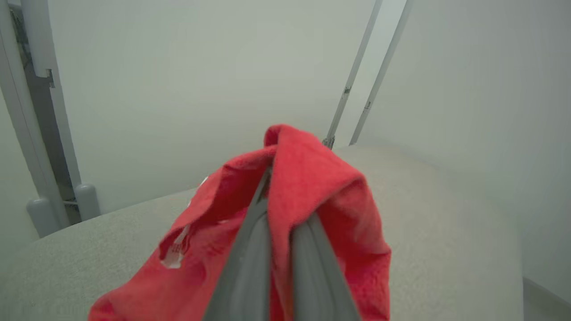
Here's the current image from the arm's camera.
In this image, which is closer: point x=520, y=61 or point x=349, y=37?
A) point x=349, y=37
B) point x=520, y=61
B) point x=520, y=61
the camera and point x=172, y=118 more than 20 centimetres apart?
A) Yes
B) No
A) Yes
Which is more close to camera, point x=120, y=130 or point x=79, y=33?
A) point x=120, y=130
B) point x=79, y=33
B) point x=79, y=33
